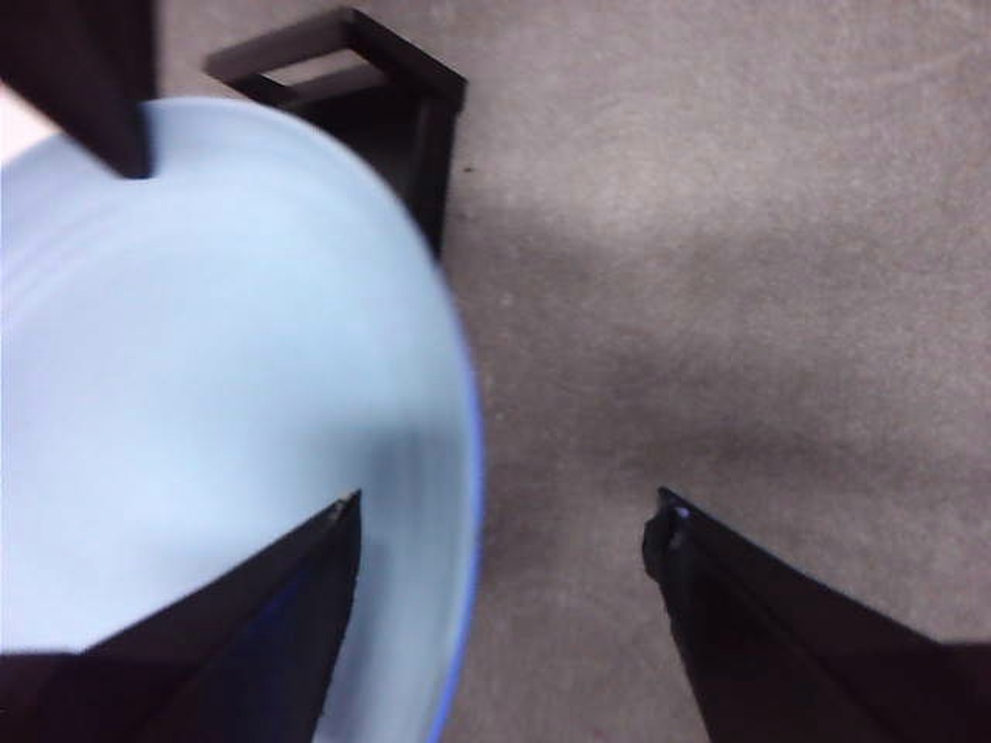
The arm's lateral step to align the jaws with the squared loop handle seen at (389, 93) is 61 millimeters to the left.
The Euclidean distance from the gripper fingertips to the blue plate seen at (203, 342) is 97 millimeters.
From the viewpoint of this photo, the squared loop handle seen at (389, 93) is 364 millimeters away.
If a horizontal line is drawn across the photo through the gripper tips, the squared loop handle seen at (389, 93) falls above it.
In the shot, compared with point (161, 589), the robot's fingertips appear higher.
